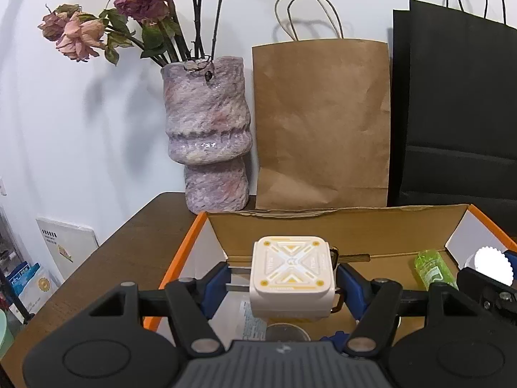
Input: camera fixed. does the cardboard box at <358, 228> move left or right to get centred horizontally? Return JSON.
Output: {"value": "left"}
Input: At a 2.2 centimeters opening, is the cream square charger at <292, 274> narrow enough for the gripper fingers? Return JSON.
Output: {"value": false}
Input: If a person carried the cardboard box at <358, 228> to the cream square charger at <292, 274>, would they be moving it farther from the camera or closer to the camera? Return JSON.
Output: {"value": "closer"}
